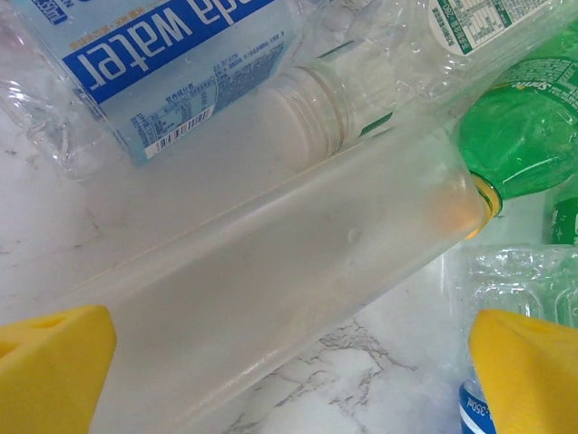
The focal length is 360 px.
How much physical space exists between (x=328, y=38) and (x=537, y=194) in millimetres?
169

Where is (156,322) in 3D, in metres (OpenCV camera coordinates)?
(-0.052, 0.042, 0.140)

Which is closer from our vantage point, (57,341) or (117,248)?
(57,341)

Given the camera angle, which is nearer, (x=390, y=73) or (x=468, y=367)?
(x=390, y=73)

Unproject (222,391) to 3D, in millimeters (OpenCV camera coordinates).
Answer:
(-28, 74, 150)

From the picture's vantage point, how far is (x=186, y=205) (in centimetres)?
16.5

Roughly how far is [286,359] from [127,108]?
121 millimetres

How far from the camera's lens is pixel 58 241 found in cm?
14.8

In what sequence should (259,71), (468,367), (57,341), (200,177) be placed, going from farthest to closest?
(468,367), (200,177), (259,71), (57,341)

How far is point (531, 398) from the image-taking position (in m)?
0.072

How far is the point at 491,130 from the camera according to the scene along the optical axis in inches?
6.90

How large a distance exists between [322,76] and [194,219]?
0.276 ft

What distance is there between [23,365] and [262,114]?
144 millimetres

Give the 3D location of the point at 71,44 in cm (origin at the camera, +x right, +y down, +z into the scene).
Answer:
(-6.4, -5.1, 10.3)

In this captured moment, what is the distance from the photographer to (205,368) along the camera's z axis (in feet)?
0.474

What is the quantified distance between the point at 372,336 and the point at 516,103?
13.7cm

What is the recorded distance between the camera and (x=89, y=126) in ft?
0.509

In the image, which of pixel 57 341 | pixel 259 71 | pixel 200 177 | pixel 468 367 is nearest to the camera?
pixel 57 341

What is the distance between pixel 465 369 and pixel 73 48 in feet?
0.771

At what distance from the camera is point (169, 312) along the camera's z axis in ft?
0.463

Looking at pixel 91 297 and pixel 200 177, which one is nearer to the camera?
pixel 91 297

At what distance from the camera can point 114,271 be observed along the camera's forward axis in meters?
0.150

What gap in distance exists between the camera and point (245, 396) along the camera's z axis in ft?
0.539
